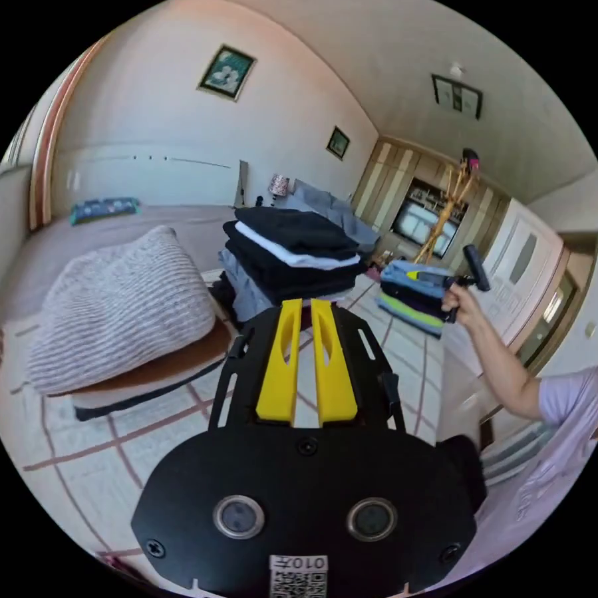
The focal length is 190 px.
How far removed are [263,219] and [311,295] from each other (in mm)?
259

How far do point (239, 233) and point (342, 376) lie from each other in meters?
0.52

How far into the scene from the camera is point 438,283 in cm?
87.0

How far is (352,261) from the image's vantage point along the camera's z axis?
0.58 meters

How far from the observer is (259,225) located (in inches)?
18.92

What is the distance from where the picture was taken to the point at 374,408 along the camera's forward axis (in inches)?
2.39

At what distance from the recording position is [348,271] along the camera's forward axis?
0.60m

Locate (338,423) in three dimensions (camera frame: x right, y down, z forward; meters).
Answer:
(0.015, 0.046, 0.059)

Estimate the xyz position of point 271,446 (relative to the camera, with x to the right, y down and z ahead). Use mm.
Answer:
(-8, 45, 45)

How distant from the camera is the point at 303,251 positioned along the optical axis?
0.45 metres

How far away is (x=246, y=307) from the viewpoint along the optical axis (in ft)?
1.51

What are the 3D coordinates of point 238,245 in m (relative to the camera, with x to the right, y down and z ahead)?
(-0.166, -0.149, 0.486)

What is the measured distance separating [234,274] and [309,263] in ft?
0.72

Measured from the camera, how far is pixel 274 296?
456 mm

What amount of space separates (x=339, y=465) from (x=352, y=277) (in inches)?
24.60

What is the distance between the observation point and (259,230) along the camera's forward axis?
1.548 ft

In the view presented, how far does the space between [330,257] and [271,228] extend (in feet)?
0.59

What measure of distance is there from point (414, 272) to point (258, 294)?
0.89 m
